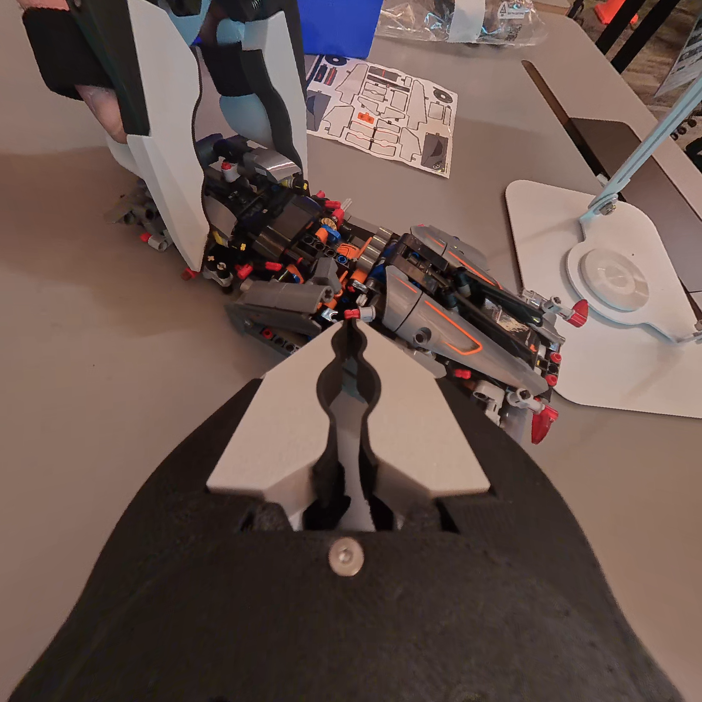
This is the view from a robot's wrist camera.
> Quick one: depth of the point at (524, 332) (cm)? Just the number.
16.3
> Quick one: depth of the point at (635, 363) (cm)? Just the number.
23.5
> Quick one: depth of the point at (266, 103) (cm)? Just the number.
17.3
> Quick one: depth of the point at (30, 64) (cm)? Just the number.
23.9
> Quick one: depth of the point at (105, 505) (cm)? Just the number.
14.4
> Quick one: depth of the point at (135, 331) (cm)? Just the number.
17.7
